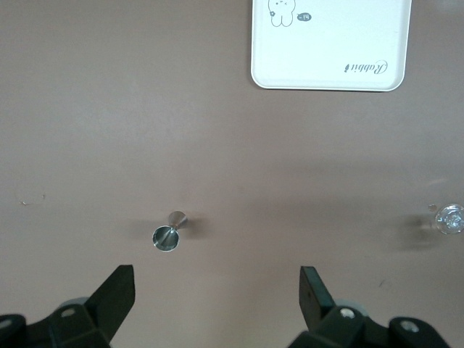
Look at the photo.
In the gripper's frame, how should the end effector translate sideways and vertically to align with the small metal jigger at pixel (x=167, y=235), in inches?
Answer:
left: 4.4, down: 2.9
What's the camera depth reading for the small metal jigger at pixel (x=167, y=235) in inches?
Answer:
20.0
